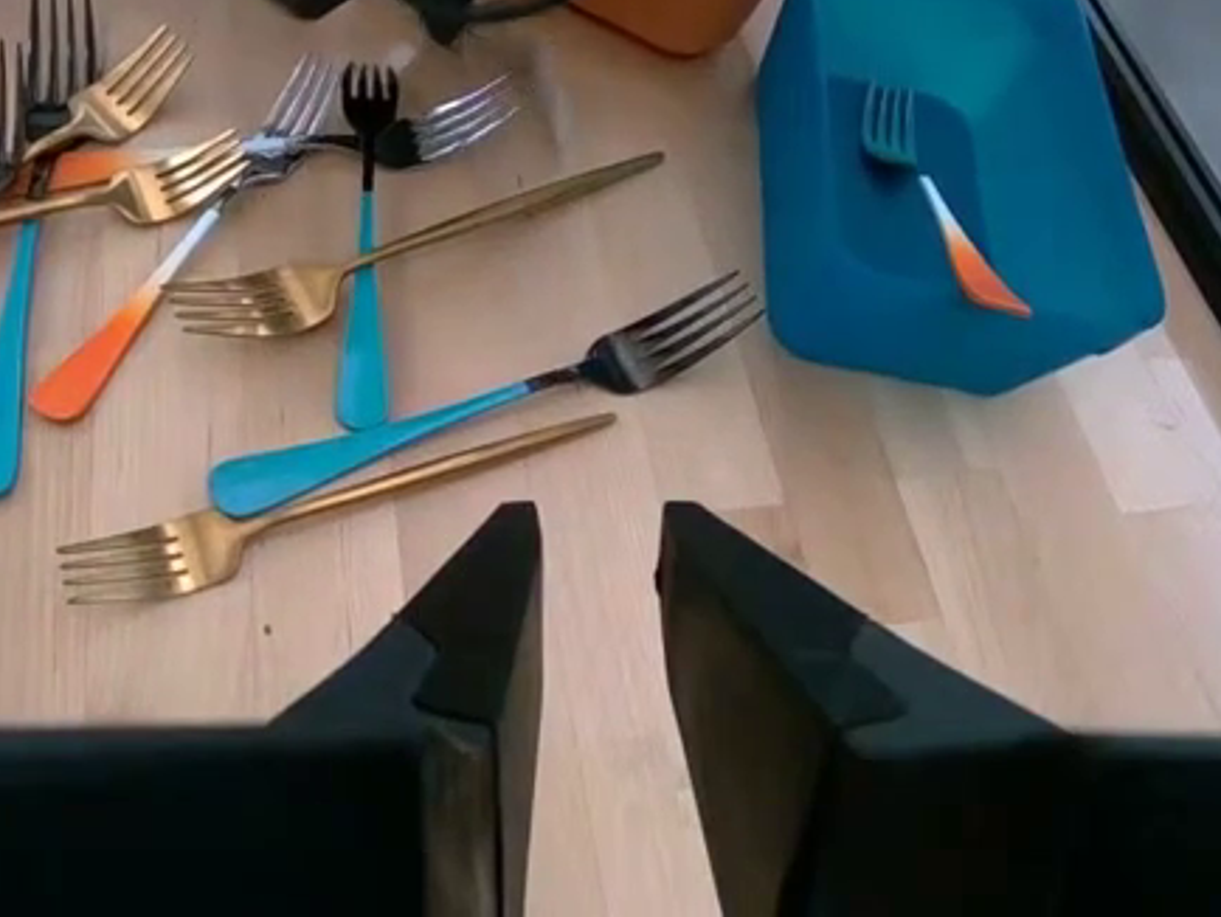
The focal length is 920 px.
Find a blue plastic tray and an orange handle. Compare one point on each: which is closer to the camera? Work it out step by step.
Blue plastic tray: at (935, 21), depth ≈ 41.4 cm
Orange handle: at (71, 386), depth ≈ 30.0 cm
Compare the depths: 30.0 < 41.4
Answer: orange handle
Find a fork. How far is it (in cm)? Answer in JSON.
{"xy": [654, 350], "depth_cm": 34.6}
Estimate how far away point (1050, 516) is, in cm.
35.0
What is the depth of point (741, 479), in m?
0.33
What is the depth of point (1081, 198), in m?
0.37
